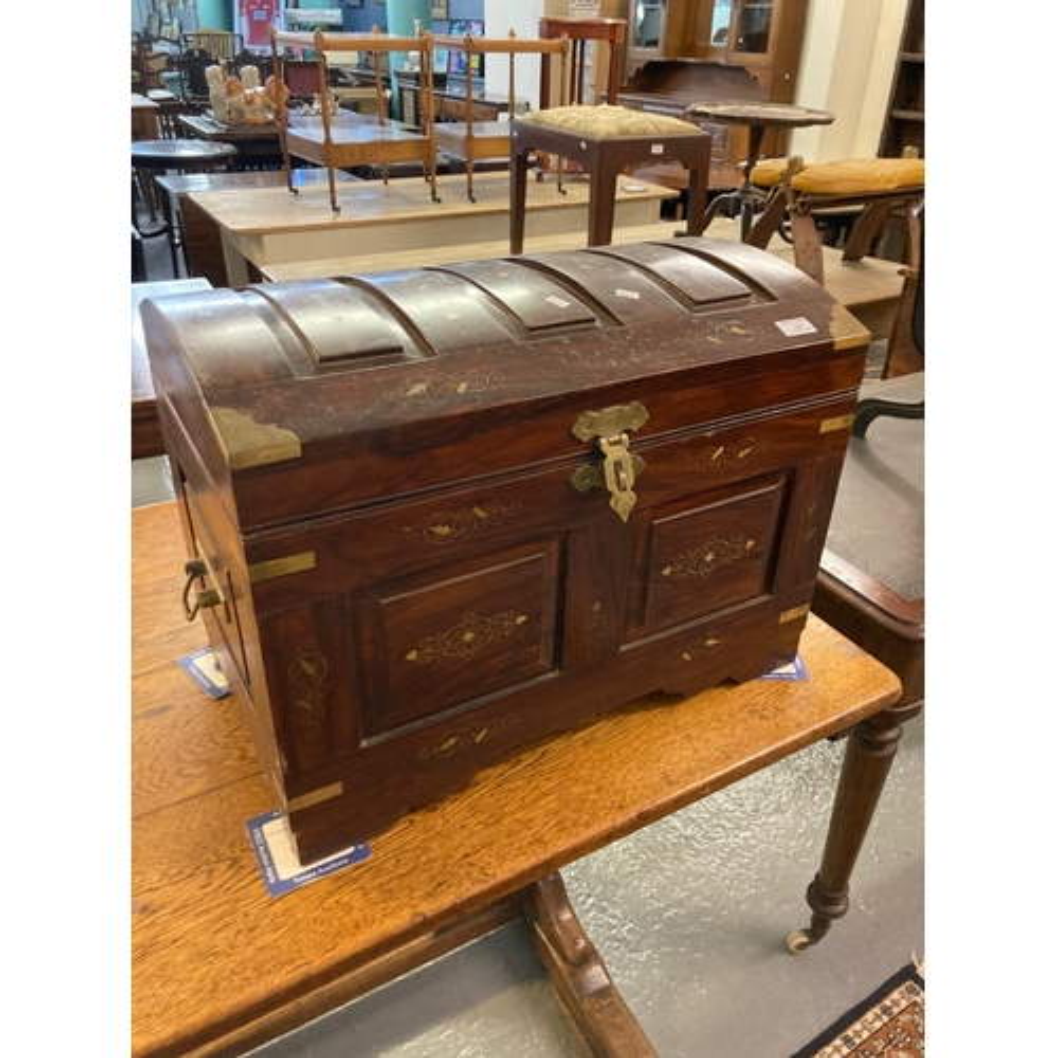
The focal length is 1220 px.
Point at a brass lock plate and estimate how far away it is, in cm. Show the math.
Location: (612, 453)
Opposite edges: (614, 407), (621, 519)
Apparent size = sqrt((621 - 614)^2 + (519 - 407)^2) = 112 px
True size ≈ 12.3 cm
Depth = focal length * true size / apparent size = 1220 * 12.3 / 112 = 134.0 cm
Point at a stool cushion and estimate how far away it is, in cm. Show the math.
Location: (608, 121)
Opposite edges: (519, 115), (703, 132)
Apparent size = sqrt((703 - 519)^2 + (132 - 115)^2) = 185 px
True size ≈ 42.5 cm
Depth = focal length * true size / apparent size = 1220 * 42.5 / 185 = 280.3 cm
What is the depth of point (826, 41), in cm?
412.9
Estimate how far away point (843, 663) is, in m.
1.590
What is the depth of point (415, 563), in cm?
130.2
